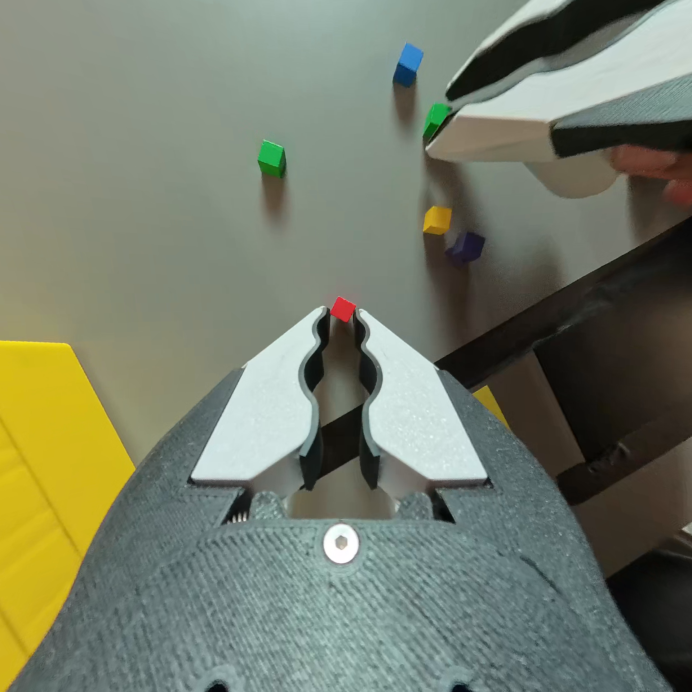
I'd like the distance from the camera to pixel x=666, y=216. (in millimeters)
About 172 millimeters from the camera.
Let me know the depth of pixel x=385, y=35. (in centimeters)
About 15 centimeters.
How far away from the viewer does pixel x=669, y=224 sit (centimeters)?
Looks like 17 centimeters.
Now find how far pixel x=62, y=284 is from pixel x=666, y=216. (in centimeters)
Looks like 33 centimeters.
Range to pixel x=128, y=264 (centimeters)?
Roughly 14 centimeters.
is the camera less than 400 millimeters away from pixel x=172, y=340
yep
